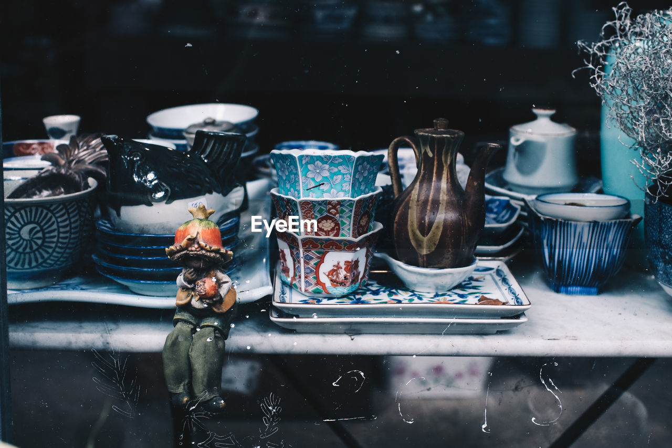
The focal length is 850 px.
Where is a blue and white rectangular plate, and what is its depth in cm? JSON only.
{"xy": [410, 301], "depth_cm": 90.2}
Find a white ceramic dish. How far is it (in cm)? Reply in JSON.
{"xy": [150, 294], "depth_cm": 90.6}
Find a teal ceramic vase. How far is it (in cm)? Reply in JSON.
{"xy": [623, 179], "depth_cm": 99.4}
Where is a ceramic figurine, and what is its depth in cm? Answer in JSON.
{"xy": [199, 313], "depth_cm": 82.6}
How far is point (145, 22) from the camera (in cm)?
91.6
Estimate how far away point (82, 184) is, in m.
0.935
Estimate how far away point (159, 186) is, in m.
0.889
